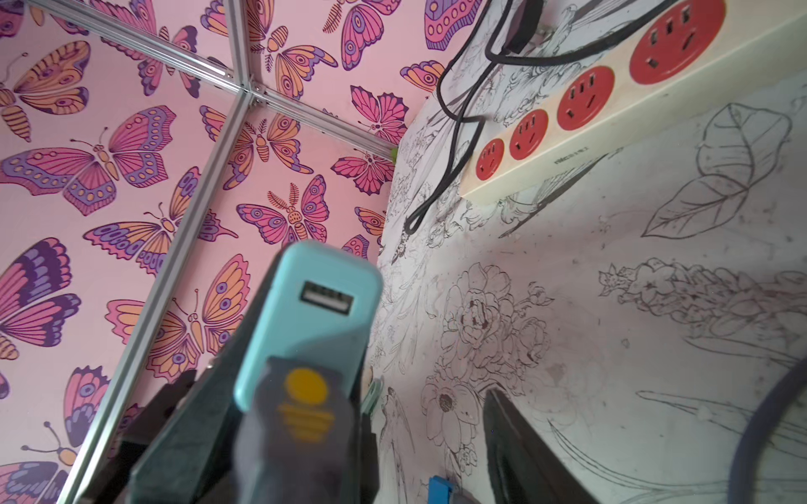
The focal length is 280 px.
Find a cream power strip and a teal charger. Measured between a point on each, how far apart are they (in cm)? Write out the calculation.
Cream power strip: pixel (713, 49), depth ≈ 12.2 cm
Teal charger: pixel (317, 312), depth ≈ 6.8 cm
Offset in the image plane ≈ 18.2 cm
Depth offset = 12.2 − 6.8 = 5.4 cm
Distance = √(offset in the image plane² + depth offset²) = √(18.2² + 5.4²) = 19.0 cm
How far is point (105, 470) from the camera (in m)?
0.10
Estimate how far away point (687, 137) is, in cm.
14.8
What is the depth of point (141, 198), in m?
0.57
